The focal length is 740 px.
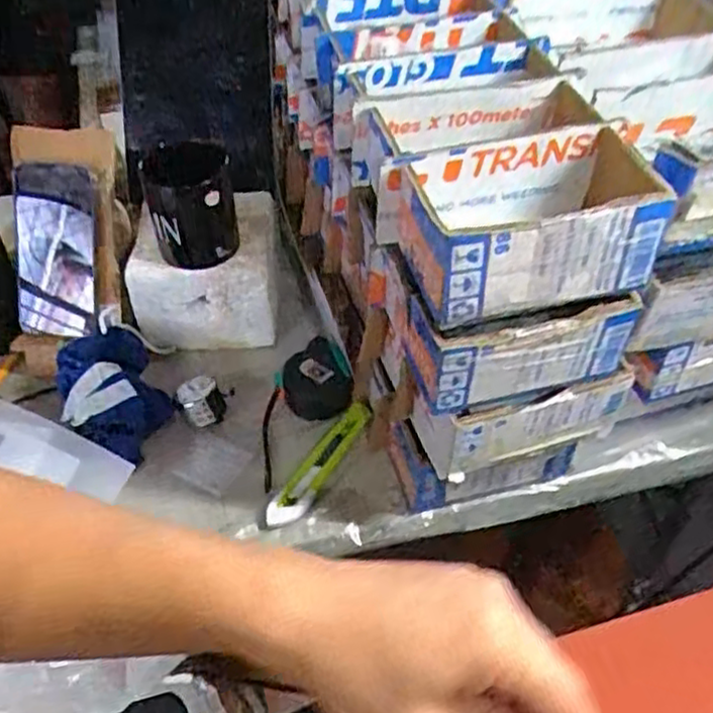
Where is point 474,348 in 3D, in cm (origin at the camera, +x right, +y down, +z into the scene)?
(8.0, -0.5, 50.4)

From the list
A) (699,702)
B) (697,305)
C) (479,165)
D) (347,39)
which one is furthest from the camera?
(347,39)

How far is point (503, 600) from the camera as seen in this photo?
302mm

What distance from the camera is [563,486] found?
718 mm

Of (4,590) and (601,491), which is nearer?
(4,590)

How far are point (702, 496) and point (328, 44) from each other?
2.157ft

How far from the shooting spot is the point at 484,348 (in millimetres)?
507

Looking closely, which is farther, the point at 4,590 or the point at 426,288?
the point at 426,288

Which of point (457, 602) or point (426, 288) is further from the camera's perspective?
point (426, 288)

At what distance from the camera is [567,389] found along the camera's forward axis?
1.884 feet

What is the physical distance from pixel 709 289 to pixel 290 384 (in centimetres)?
40.9

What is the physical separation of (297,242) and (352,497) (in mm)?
339

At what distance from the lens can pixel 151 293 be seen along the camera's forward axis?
769 mm

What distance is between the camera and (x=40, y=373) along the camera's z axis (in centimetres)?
80.8

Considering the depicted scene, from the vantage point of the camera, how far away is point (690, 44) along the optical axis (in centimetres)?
63.3

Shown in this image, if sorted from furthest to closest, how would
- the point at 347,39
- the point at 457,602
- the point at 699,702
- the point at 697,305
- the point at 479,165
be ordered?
the point at 347,39
the point at 697,305
the point at 479,165
the point at 699,702
the point at 457,602

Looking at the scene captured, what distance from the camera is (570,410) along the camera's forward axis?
0.588m

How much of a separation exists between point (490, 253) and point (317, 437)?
350mm

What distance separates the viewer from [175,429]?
0.747 metres

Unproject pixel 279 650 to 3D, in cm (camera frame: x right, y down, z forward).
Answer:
(-3.0, 11.5, 29.1)

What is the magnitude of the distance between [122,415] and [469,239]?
0.419 metres

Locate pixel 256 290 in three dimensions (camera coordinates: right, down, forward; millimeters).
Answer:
(-104, -69, 769)

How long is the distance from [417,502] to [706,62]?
18.17 inches
